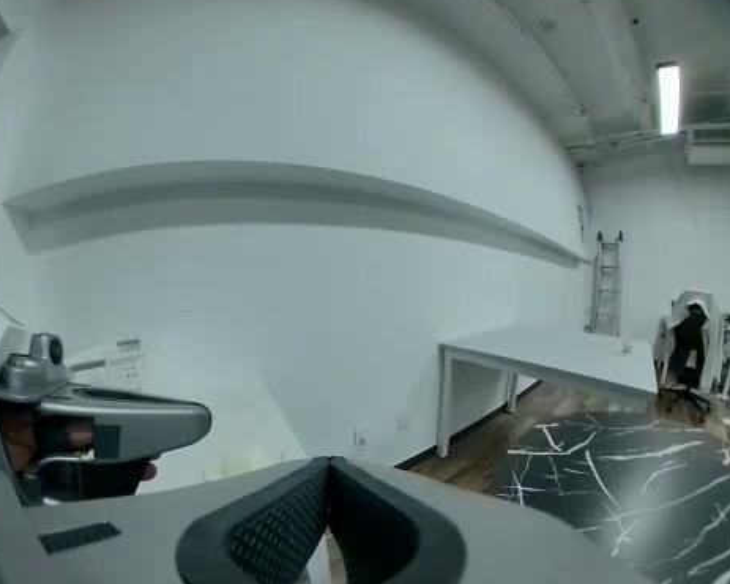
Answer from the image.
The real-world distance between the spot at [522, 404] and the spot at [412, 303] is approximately 66.3 inches.
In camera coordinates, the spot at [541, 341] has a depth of 47.2 inches.
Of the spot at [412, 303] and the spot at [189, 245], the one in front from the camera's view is the spot at [189, 245].
